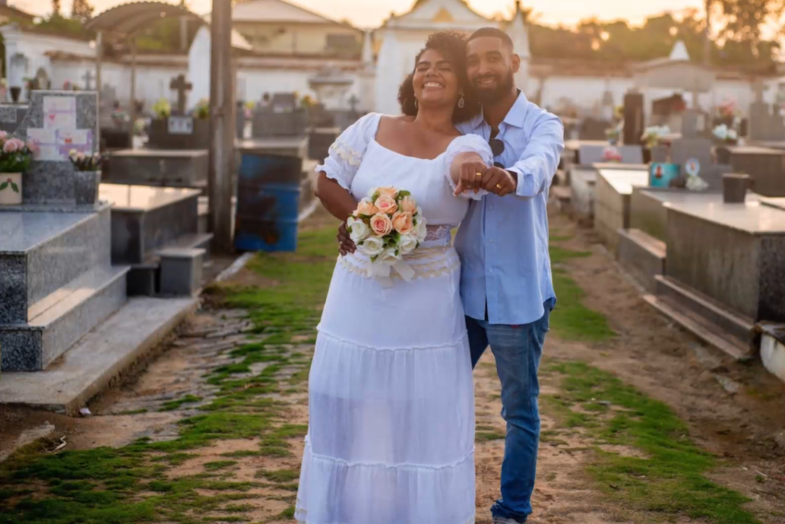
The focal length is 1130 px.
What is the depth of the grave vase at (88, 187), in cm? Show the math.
Edge pixels: (86, 171), (86, 205)
True span ≈ 25.7 cm
Span in pixels = 205 - 171 = 34 px
Depth = focal length · true span / span in pixels = 1130 · 25.7 / 34 = 854.1 cm
